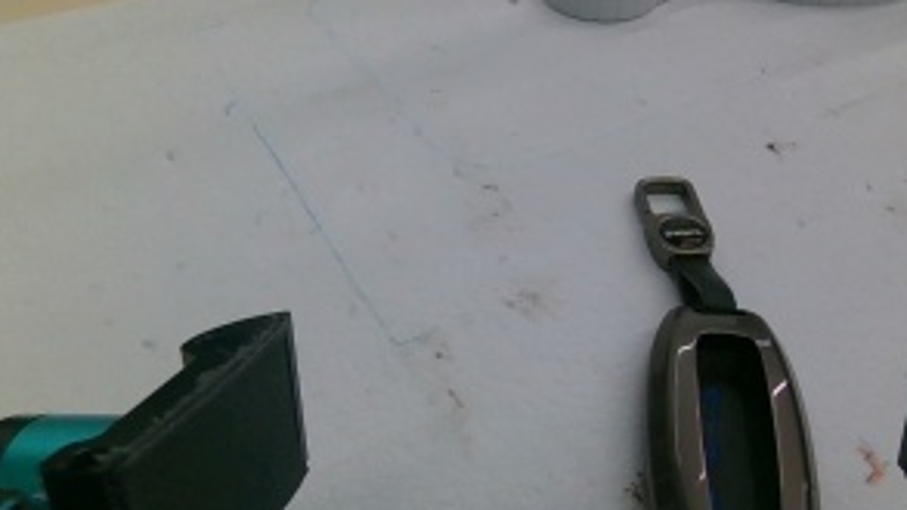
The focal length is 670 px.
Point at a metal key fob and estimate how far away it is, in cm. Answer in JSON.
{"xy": [735, 489], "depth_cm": 16.5}
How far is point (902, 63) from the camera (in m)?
0.326
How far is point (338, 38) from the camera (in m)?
0.315
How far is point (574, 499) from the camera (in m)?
0.170
